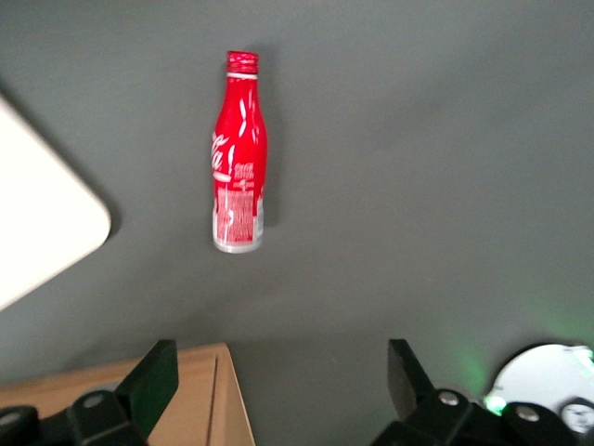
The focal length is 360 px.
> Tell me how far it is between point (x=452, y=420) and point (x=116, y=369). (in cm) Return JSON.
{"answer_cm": 46.7}
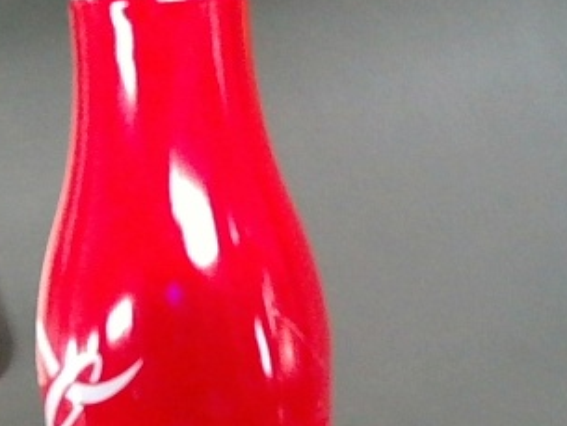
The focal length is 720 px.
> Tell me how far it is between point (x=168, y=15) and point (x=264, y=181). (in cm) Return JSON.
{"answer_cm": 2.9}
